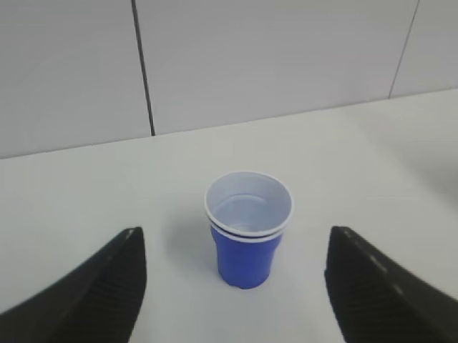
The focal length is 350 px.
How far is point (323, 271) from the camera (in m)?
0.33
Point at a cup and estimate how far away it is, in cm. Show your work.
Location: (248, 204)
Endpoints: (221, 276), (260, 172)
Apparent size = √((260 − 221)² + (276 − 172)²) = 111 px
Real size ≈ 9.8 cm
Distance = focal length × real size ÷ apparent size = 350 × 9.8 ÷ 111 = 30.9 cm
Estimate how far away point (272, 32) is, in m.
0.46
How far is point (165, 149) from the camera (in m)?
0.47
